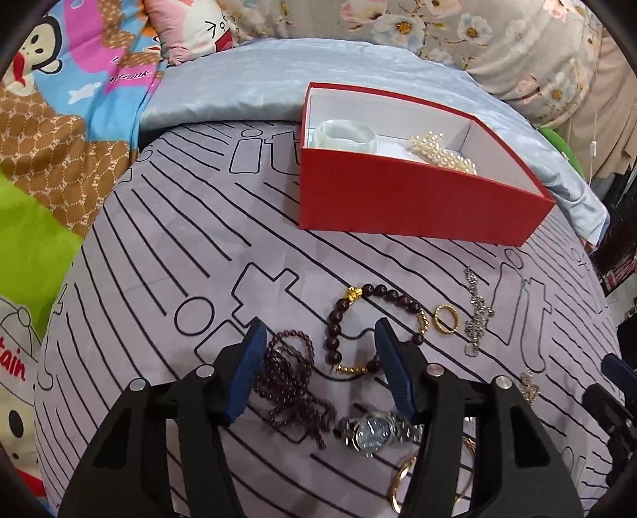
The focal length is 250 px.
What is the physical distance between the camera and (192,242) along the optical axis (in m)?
0.160

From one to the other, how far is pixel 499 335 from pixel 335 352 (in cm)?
12.4

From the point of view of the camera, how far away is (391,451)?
0.097 metres

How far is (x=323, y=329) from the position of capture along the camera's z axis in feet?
0.443

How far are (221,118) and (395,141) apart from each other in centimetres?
22.9

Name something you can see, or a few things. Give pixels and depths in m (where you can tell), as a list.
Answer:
- pale jade bangle (346, 135)
- silver watch (374, 430): 0.101 m
- red box (414, 207): 0.158 m
- purple bead string (290, 378)
- silver chain (477, 314)
- cartoon quilt (59, 119)

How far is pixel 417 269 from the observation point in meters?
0.164

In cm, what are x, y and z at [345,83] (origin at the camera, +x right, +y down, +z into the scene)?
(4.4, -28.9, 32.8)

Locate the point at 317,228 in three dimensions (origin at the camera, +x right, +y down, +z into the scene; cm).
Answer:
(-0.1, -2.2, 17.6)

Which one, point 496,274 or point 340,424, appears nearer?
point 340,424

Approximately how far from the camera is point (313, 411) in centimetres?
10.8

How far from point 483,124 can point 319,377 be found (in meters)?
0.340

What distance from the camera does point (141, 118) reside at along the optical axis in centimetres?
23.9

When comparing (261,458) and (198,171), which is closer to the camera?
(261,458)

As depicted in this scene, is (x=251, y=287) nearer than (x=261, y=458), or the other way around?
(x=261, y=458)

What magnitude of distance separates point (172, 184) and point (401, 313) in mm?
226

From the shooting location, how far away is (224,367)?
0.257 feet

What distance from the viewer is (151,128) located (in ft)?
0.828
